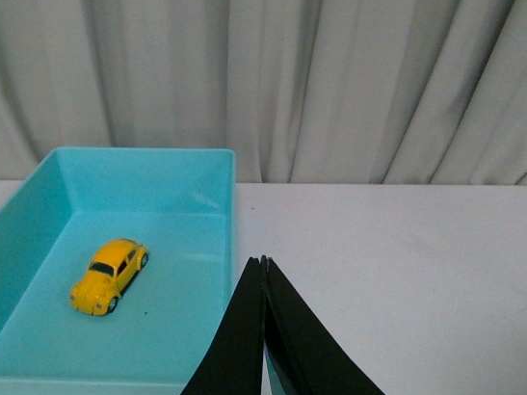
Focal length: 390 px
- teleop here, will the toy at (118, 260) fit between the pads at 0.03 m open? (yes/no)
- No
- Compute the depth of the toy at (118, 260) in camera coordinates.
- 410 mm
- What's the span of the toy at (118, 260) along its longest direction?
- 92 mm
